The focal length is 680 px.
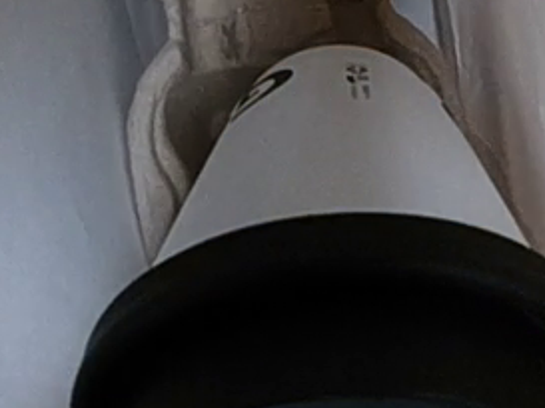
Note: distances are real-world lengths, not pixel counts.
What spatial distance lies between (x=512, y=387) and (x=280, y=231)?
0.117ft

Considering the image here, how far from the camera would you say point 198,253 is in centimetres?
9.0

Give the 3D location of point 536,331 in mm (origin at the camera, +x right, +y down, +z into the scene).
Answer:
(36, 18, 87)

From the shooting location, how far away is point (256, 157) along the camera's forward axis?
0.125 m

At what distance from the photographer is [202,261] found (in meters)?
0.088

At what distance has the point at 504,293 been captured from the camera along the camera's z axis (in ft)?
0.276

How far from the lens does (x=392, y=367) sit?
0.077m

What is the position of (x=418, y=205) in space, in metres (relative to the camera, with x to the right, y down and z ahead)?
(0.022, 0.000, 0.102)

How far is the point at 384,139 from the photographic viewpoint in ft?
0.409

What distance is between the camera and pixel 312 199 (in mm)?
102

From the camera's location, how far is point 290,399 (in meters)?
0.077

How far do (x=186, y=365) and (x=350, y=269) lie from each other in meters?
0.024

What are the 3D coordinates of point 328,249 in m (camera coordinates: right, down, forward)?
(0.007, 0.006, 0.084)

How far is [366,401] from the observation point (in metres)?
0.075
